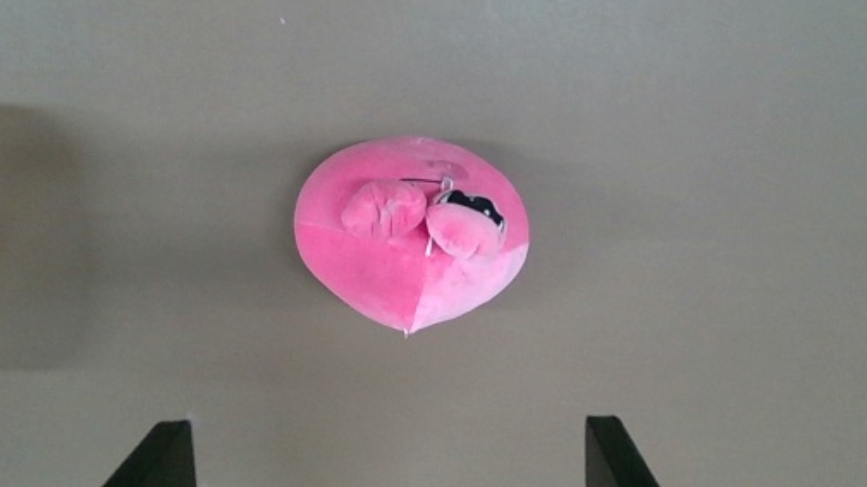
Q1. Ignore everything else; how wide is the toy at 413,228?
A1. 17.4 centimetres

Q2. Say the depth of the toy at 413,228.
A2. 46.5 centimetres

